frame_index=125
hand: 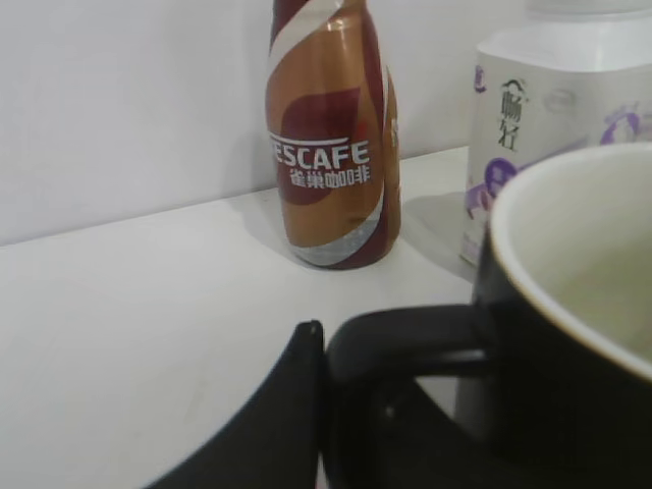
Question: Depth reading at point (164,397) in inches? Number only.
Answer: 6.9

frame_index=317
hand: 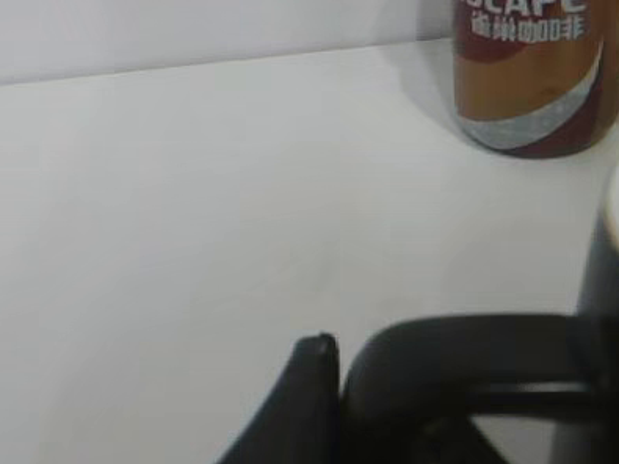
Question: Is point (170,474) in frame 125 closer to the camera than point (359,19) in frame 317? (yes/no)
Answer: yes

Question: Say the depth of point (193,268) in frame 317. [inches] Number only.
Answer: 9.1

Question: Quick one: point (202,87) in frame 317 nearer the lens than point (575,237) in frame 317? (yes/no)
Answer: no

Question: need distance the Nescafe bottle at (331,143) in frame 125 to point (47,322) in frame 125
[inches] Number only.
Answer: 5.7

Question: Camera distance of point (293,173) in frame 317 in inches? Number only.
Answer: 10.4

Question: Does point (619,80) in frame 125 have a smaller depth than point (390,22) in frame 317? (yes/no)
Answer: yes

